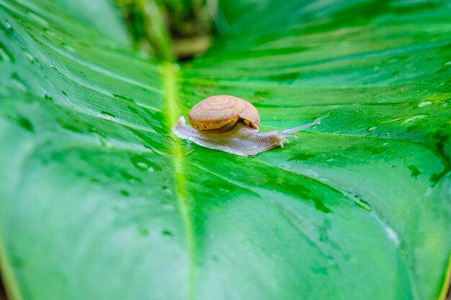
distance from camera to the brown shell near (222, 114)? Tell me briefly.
Roughly 24.0cm.
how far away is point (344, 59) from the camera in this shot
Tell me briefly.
Around 28.9cm.
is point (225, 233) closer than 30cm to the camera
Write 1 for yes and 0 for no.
1
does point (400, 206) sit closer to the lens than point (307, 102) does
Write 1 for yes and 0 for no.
1
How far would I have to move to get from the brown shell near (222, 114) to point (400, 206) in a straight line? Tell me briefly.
About 7.6cm apart.
